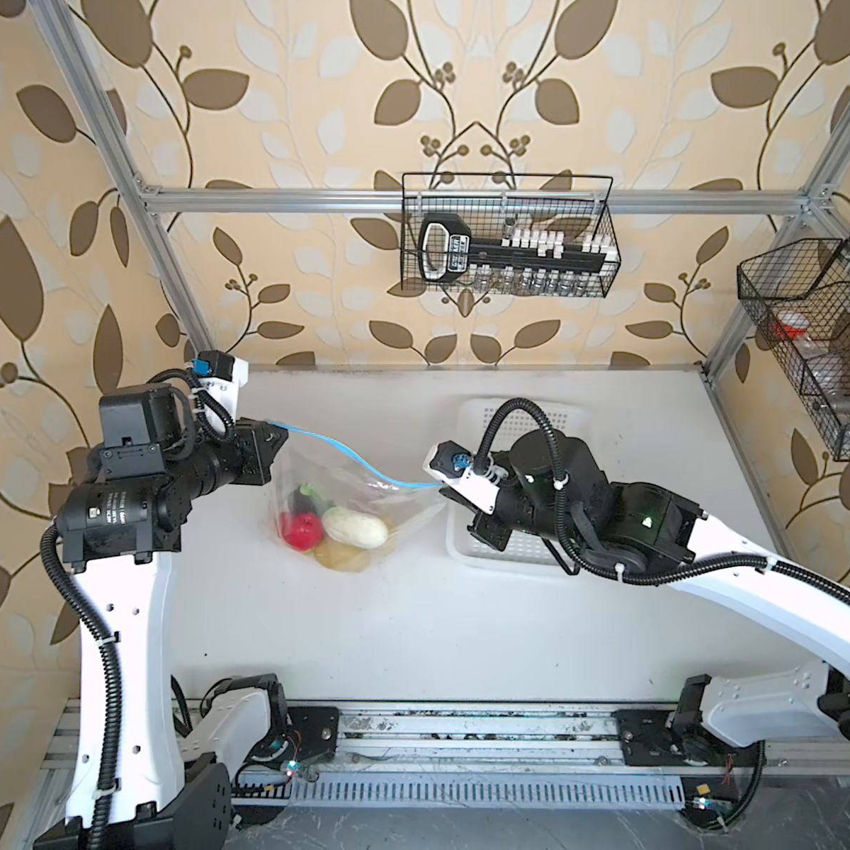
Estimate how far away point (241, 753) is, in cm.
56.6
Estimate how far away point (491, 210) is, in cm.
92.4
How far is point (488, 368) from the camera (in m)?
1.249
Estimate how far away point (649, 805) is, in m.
0.702
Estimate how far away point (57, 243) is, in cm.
75.6
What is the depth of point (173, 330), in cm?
111.1
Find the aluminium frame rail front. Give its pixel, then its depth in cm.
(377, 731), 76.2 cm
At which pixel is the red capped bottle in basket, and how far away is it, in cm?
(792, 324), 82.1 cm
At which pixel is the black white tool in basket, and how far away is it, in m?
(447, 253), 0.857 m
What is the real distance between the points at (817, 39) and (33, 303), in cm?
118.6
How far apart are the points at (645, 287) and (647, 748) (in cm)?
83.4
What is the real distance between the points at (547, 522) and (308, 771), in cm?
52.2
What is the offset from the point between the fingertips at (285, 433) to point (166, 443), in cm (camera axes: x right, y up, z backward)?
-5.9, -0.5, 17.8
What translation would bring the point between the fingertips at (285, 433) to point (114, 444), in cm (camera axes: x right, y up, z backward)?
-8.9, -0.5, 20.8
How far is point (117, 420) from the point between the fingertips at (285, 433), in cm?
22.8
